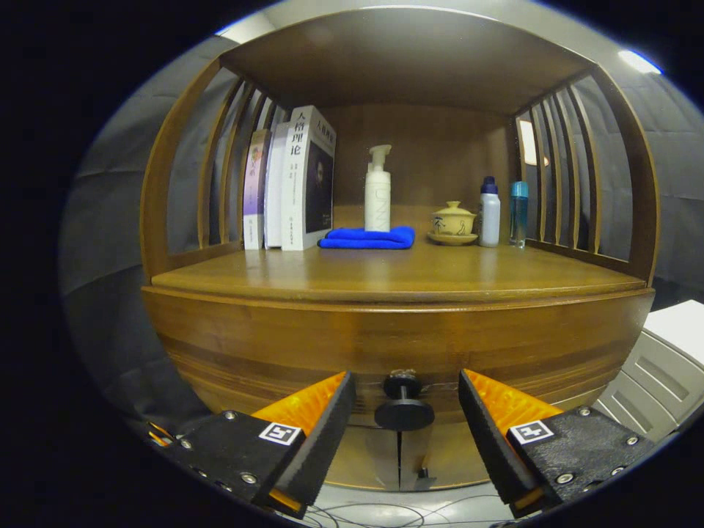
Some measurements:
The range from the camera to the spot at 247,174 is 35.6 centimetres.
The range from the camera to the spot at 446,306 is 14.0 centimetres.
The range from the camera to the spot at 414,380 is 13.9 centimetres.
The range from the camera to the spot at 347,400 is 11.8 centimetres.
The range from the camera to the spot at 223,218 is 33.3 centimetres.
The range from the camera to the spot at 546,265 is 20.2 centimetres.
